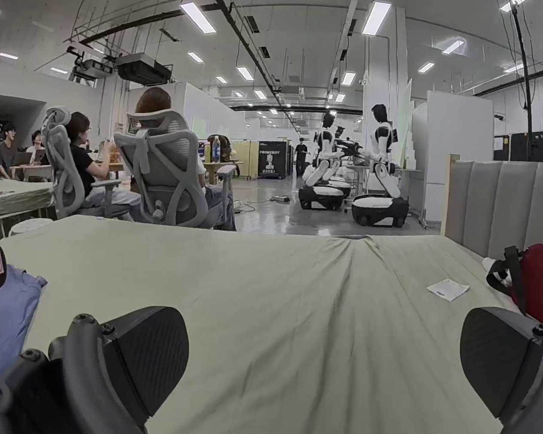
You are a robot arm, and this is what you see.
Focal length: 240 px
### Depth reading at the spot at pixel (454, 363)?
About 279 mm.

### which one closer to camera, the spot at pixel (160, 164) or the spot at pixel (443, 138)?
The spot at pixel (160, 164).

### How long would a straight line from the spot at pixel (414, 129) to the spot at pixel (276, 247) be?
About 3289 mm.

### Camera-to-spot at pixel (414, 129) range?
About 3018 mm.

### Could you check which is nearer to the camera, the spot at pixel (442, 1) or the spot at pixel (413, 346)?
The spot at pixel (413, 346).

### Give me the range from the camera to the spot at pixel (276, 247).
About 876 mm.

### In three-dimensional space, how far apart are the spot at pixel (442, 1) and the spot at pixel (413, 346)?
About 6557 mm.

